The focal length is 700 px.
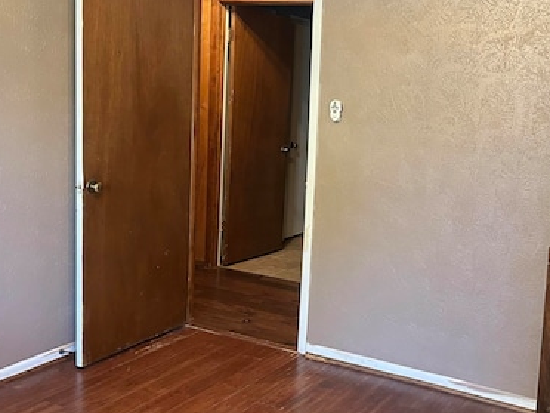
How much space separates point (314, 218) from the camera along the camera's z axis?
3666 millimetres

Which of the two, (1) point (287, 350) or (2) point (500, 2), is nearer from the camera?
(2) point (500, 2)

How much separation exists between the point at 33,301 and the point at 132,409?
76 centimetres

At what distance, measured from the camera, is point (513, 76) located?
2.99 metres

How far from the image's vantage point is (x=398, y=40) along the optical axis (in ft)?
10.7

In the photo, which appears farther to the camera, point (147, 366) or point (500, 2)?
point (147, 366)

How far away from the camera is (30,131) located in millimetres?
3316

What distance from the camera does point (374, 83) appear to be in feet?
11.1

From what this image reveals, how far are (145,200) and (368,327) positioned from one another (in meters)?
1.35

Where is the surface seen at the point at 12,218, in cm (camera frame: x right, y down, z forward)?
(-118, 5, 331)

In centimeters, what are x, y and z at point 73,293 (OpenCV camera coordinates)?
(-102, 44, 369)

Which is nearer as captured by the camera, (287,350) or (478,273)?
(478,273)

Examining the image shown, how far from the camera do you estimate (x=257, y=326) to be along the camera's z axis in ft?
13.9

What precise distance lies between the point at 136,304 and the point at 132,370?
40cm

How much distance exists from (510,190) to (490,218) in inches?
6.4

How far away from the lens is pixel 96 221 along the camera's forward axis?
3.52m

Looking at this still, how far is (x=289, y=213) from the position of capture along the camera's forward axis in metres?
6.55

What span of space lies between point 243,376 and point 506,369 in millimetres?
1261

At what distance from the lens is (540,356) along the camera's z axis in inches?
118

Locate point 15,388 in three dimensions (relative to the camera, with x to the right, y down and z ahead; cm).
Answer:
(-117, 82, 334)

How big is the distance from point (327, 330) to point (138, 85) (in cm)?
160
